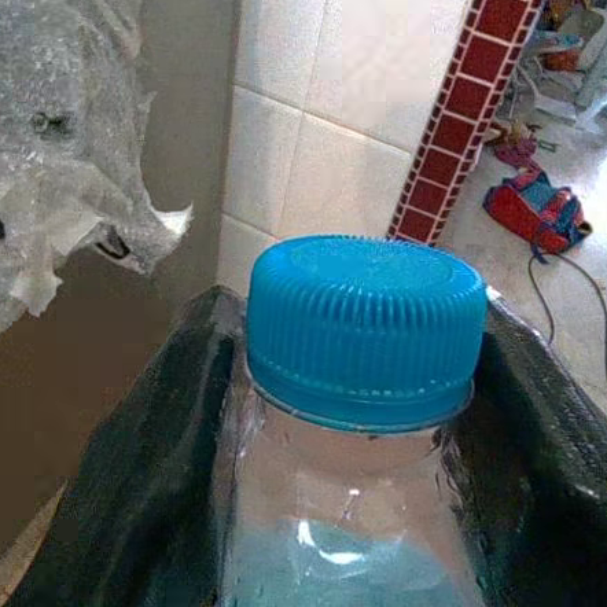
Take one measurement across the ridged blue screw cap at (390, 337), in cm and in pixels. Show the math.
Real size ≈ 2.9 cm
Edges: (246, 321), (479, 348)
Size in the image = √((479 - 246)² + (348 - 321)²) = 235 px
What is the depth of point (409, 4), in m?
0.646
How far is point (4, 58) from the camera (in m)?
0.310
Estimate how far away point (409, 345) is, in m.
0.061
